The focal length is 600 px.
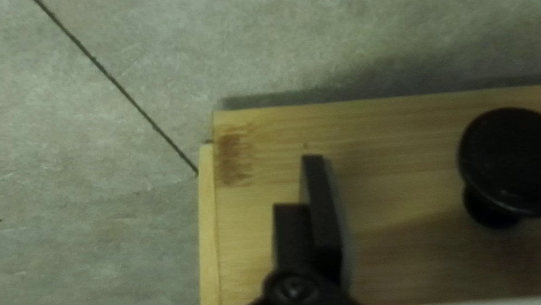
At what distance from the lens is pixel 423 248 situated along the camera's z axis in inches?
6.64

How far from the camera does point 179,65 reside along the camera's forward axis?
18.3 centimetres

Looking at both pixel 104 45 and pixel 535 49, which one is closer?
pixel 104 45

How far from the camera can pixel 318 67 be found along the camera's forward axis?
19.0 cm

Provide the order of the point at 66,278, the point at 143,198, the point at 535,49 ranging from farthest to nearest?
1. the point at 66,278
2. the point at 143,198
3. the point at 535,49

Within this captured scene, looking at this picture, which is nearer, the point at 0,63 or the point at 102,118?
the point at 0,63

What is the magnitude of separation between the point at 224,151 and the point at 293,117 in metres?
0.025

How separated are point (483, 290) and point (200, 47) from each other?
104 mm

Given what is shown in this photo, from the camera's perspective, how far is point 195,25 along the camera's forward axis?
169 mm

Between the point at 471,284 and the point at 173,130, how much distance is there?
110 mm

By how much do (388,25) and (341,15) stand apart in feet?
0.050

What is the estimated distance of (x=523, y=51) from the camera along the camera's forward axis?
0.630 ft

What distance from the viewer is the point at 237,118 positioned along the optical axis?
19.4 cm

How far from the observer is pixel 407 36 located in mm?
181

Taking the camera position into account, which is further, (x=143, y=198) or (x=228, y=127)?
(x=143, y=198)

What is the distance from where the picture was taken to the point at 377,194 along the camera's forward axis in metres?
0.178

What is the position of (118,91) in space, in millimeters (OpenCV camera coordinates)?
(-48, -19, 188)

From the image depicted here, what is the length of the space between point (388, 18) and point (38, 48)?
100mm

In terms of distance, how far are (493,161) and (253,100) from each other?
3.17 inches

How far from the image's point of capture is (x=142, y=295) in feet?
1.176

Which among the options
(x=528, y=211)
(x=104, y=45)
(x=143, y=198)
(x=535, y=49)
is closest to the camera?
(x=528, y=211)

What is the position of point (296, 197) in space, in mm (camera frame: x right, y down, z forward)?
(8, 13, 178)

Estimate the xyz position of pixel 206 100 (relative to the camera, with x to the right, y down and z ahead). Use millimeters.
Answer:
(-21, -17, 199)
